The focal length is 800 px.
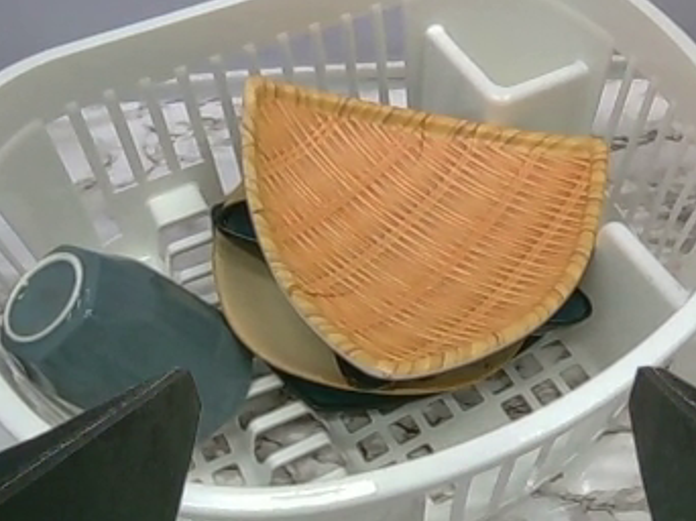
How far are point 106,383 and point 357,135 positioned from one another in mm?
222

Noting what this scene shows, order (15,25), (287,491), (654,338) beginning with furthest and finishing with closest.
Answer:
(15,25) → (654,338) → (287,491)

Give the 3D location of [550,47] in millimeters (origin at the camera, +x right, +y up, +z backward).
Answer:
(137, 143, -529)

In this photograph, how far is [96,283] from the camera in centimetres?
38.4

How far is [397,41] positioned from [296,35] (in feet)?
0.248

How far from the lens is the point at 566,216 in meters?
0.467

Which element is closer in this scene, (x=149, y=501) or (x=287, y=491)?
(x=149, y=501)

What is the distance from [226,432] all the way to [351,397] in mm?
91

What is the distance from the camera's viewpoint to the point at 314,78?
54.1 centimetres

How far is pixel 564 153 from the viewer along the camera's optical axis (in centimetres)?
49.2

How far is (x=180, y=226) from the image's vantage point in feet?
1.774

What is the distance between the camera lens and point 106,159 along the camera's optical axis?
1.701 ft

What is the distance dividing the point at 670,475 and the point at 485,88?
42.1cm

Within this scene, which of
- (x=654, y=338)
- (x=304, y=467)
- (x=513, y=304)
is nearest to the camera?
(x=654, y=338)

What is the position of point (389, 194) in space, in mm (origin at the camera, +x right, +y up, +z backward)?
(27, 41, -503)

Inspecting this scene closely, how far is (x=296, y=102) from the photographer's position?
1.652 ft

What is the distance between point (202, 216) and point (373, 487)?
0.974 ft

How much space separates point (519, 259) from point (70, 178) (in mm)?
276

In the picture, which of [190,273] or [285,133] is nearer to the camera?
[285,133]

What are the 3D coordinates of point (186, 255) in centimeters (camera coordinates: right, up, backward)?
(-10.4, 0.3, -53.7)

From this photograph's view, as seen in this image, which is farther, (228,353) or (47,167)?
(47,167)

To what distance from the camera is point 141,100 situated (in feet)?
1.637

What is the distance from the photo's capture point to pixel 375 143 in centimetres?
51.6
